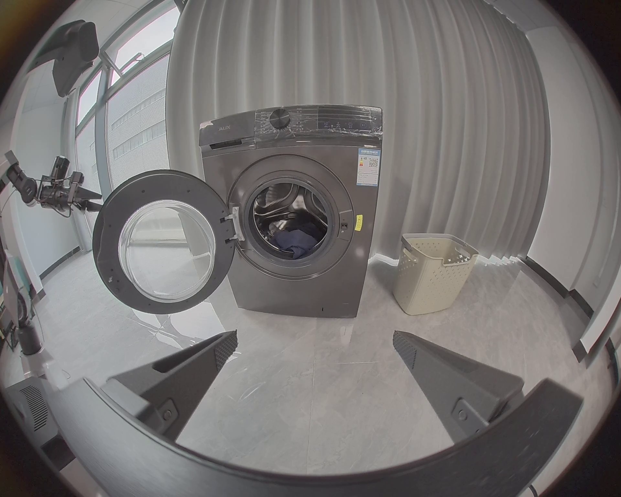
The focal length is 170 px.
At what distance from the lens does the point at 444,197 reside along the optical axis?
957mm

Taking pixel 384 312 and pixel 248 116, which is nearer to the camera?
pixel 248 116

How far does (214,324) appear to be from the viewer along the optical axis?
0.699m

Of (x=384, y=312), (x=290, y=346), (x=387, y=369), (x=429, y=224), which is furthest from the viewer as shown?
(x=429, y=224)

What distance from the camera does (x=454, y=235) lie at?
1.061m

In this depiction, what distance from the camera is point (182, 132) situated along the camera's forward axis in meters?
0.834

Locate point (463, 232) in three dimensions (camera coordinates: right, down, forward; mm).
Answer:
(1197, -126, 1039)

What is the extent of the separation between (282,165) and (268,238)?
0.322 meters

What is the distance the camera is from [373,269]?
3.661 ft

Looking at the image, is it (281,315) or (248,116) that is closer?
(248,116)

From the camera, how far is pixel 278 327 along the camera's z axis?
2.331 ft

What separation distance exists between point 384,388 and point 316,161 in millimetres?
782

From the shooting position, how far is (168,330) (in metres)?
0.621

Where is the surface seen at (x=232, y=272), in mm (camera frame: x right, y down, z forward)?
(-338, 105, 679)

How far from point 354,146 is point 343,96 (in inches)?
24.52

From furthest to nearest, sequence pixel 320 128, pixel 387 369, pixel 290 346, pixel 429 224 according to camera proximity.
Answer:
pixel 429 224 → pixel 290 346 → pixel 387 369 → pixel 320 128

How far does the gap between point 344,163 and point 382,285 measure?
778 millimetres

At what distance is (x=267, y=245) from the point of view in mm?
663

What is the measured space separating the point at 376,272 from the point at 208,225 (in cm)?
100.6

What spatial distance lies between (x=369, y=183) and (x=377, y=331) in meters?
0.617

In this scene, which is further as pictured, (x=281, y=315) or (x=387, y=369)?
(x=281, y=315)

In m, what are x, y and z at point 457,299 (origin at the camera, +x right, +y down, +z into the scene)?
(0.880, 0.312, 0.785)

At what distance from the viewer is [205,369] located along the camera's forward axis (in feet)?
0.204
